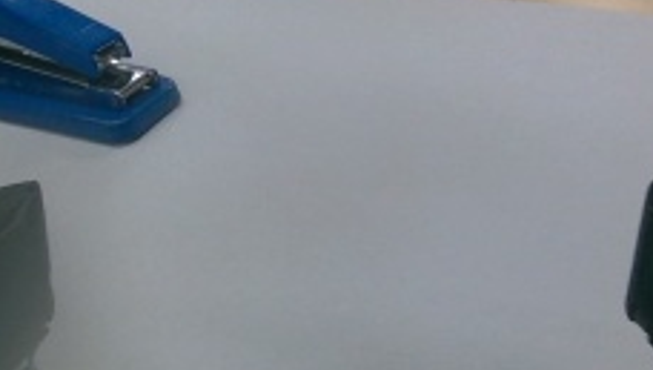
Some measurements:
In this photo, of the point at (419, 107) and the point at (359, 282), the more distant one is the point at (419, 107).
